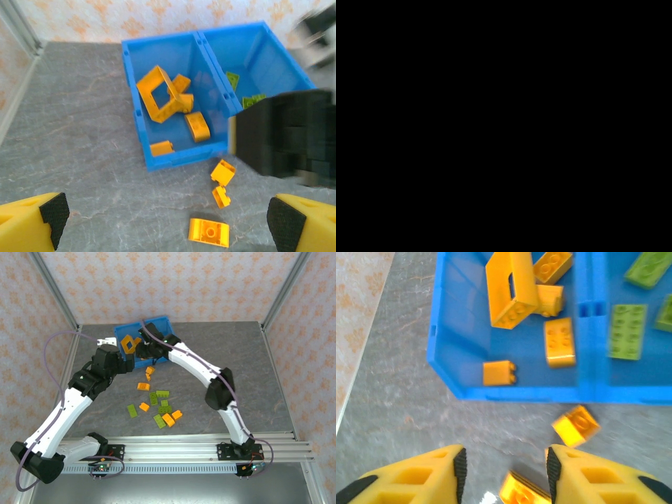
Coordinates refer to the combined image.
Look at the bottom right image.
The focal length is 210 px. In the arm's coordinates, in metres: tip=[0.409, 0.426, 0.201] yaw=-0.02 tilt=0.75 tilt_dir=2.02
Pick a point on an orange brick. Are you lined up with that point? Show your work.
Orange brick: pixel (524, 492)
Spot straight below the gripper: (559, 431)
Error right in the image ≈ -0.044 m
Error up in the image ≈ -0.071 m
Image right, in the arm's axes = (cos(yaw), sin(yaw)) = (cos(-0.02), sin(-0.02)) = (1.000, -0.020)
Image up, in the arm's axes = (-sin(yaw), cos(yaw)) = (0.020, 1.000)
Move = error right · image right + error up · image up = -0.044 · (1.000, -0.020) + (-0.071) · (0.020, 1.000) = (-0.045, -0.070) m
Target = tip + move = (0.409, 0.426) + (-0.045, -0.070) = (0.364, 0.356) m
Length of the move = √((-0.045)² + (-0.070)²) = 0.083 m
Lined up (within 0.02 m)? 0.083 ≥ 0.02, so no
